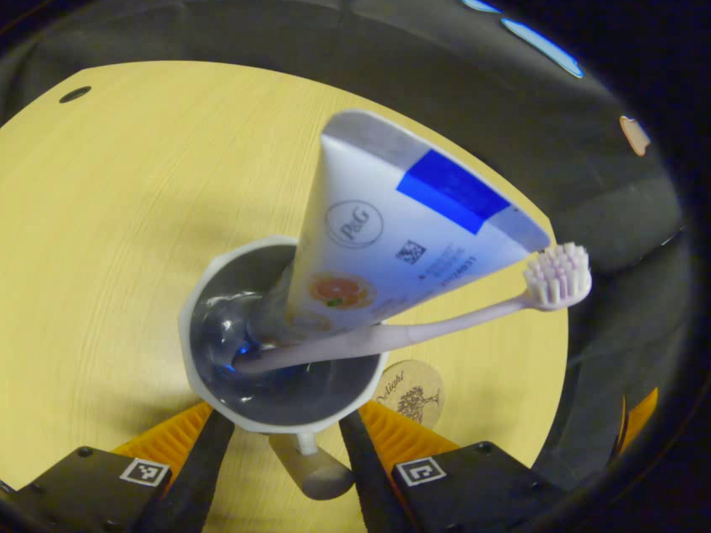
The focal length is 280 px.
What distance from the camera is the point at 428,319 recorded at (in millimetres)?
283

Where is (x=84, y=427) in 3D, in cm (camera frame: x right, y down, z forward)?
(-19.9, 14.4, 8.8)

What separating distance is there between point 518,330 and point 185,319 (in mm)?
445

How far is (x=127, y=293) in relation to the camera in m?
0.150

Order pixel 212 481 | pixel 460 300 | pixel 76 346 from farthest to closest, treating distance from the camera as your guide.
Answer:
pixel 460 300 → pixel 76 346 → pixel 212 481

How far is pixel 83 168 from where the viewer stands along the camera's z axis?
0.151m

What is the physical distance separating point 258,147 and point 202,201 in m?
0.102

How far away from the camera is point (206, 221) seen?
0.201 metres

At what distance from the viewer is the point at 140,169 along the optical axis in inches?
7.23

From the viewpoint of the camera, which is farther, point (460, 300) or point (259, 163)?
point (460, 300)

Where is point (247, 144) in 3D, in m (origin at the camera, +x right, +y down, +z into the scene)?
(-0.108, -0.154, 0.250)

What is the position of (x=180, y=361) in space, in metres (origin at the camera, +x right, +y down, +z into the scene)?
(-0.126, 0.080, 0.156)

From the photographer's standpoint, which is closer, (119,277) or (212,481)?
(212,481)

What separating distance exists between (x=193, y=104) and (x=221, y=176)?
15.8cm

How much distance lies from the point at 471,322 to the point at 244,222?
0.657ft

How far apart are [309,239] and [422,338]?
6.8cm

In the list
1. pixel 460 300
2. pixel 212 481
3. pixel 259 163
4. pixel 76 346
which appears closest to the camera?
pixel 212 481

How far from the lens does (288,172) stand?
0.260 meters

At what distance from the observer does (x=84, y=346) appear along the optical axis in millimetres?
116

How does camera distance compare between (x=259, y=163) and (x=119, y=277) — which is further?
(x=259, y=163)

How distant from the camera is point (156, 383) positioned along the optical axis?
0.140 metres

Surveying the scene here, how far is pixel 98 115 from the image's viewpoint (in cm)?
17.1

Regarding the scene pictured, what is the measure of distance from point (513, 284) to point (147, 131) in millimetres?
559
